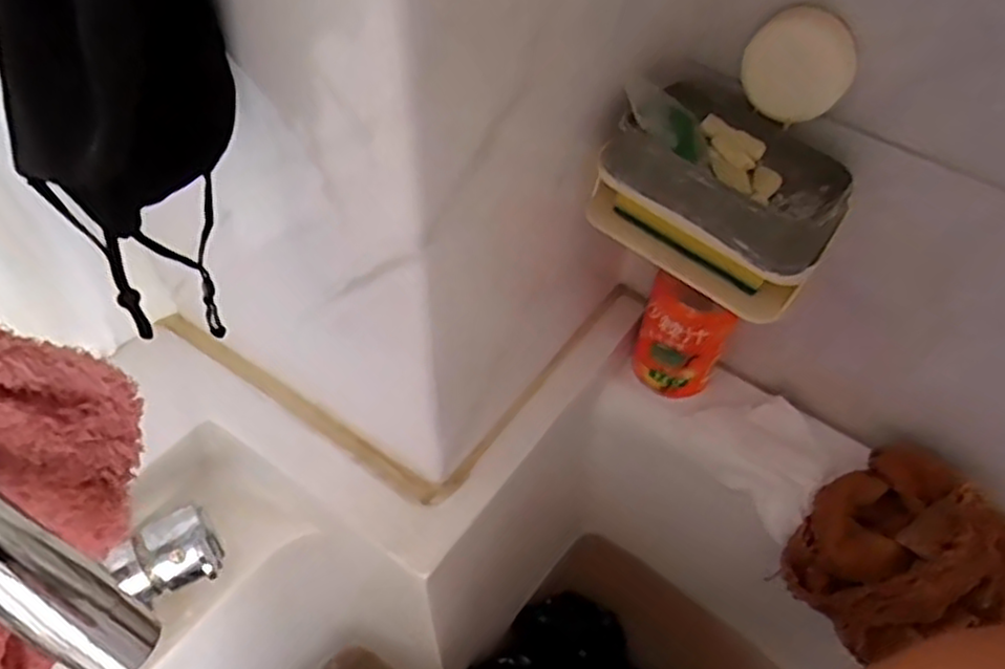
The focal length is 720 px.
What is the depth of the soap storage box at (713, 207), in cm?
40.0
